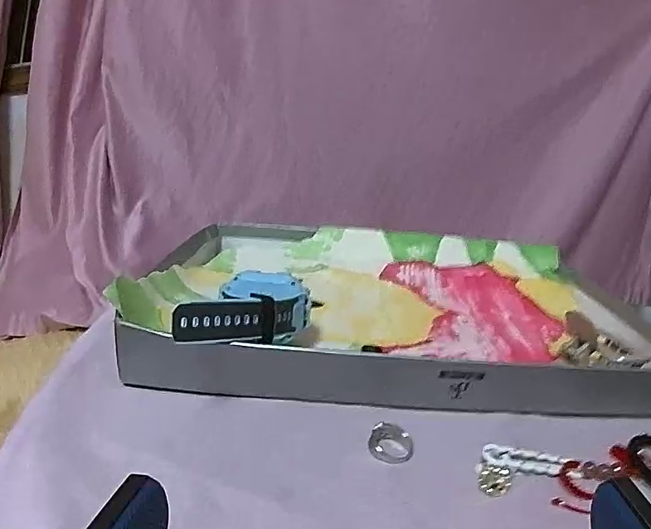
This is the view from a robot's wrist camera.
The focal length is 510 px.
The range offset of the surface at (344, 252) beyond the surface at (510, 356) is 5.9 inches.
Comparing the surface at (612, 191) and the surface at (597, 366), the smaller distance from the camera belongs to the surface at (597, 366).
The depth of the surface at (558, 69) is 40.7 inches.
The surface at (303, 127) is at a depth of 40.8 inches.
